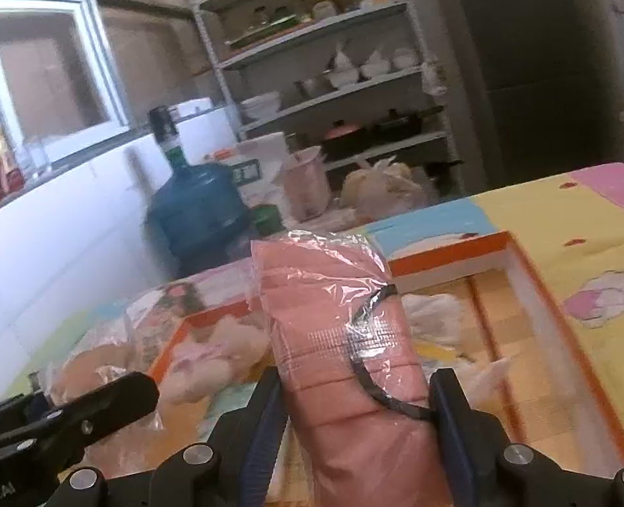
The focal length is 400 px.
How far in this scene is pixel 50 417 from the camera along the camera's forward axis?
113 mm

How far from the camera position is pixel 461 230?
383 millimetres

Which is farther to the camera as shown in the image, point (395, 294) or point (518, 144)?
point (518, 144)

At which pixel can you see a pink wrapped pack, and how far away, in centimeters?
(345, 369), 10.4 centimeters

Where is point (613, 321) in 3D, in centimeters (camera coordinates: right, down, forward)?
(18.4, 4.0, 19.2)

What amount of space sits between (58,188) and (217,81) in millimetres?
1381

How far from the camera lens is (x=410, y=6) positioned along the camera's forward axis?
156.7 centimetres

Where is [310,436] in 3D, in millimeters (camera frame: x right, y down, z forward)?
(-1, 48, 98)

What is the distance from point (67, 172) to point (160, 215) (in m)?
0.314

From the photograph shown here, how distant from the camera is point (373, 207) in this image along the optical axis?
3.487 feet

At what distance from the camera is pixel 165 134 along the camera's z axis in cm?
101.5

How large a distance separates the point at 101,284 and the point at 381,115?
5.498 feet

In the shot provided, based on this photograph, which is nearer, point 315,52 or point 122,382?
point 122,382

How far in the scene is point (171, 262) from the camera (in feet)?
3.728

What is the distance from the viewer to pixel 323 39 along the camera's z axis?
192.5 centimetres

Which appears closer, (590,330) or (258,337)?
(590,330)

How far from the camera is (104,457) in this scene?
13.8cm

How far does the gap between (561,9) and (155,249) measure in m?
1.847
